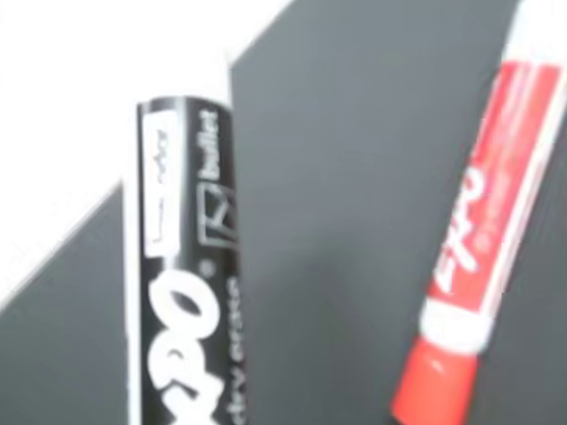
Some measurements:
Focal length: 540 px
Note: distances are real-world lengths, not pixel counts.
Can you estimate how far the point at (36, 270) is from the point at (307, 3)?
The real-world distance between the point at (307, 3) and the point at (36, 270) is approximately 0.158 metres.

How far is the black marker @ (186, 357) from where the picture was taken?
The depth of the black marker @ (186, 357) is 0.081 metres.

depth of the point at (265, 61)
The point at (265, 61) appears at a camera distance of 0.195 metres.

